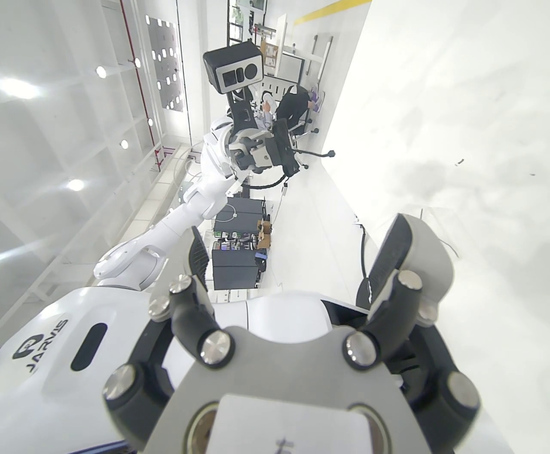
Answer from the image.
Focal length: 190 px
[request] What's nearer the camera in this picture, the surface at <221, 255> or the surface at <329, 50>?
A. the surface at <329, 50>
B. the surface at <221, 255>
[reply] A
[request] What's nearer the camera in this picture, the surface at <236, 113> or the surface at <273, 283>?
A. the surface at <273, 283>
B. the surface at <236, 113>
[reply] B
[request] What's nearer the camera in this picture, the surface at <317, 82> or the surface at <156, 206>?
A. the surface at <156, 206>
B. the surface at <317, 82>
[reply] B
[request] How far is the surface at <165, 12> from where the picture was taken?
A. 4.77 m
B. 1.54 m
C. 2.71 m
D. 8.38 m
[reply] A
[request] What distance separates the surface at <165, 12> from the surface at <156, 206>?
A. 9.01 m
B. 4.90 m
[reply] B
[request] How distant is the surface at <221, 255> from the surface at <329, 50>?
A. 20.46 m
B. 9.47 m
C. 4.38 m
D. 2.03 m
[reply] C
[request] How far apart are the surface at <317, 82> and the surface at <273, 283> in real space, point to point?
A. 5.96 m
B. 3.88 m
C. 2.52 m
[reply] B
